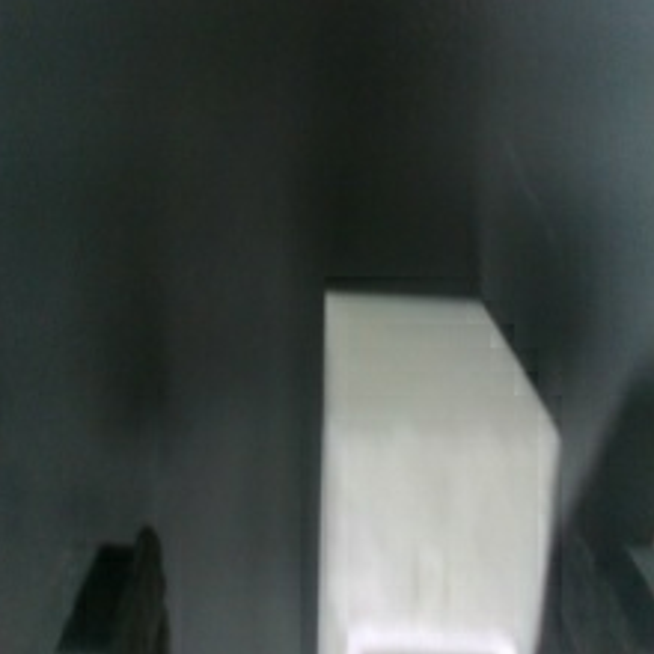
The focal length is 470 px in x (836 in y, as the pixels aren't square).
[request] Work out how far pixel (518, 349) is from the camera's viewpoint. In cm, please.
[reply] 9.7 cm from the camera.
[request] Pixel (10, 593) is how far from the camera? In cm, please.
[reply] About 10.5 cm from the camera.
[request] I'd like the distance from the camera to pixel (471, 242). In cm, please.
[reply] Close to 9.3 cm.
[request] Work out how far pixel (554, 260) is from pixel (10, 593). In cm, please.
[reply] Close to 12.3 cm.
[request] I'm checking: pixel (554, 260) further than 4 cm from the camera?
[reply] yes
